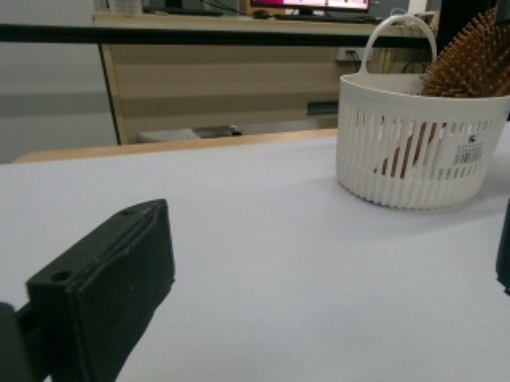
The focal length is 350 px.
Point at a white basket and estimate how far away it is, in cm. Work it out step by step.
Position in the image: (405, 171)
Endpoints: (340, 89), (495, 148)
Size in the image = sqrt((495 - 340)**2 + (148 - 89)**2) = 166 px
Actual size ~ 14.4 cm
Depth = focal length * actual size / size in the image = 350 * 14.4 / 166 = 30.4 cm
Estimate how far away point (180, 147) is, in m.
0.478
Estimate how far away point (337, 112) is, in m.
1.650
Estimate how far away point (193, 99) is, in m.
1.383
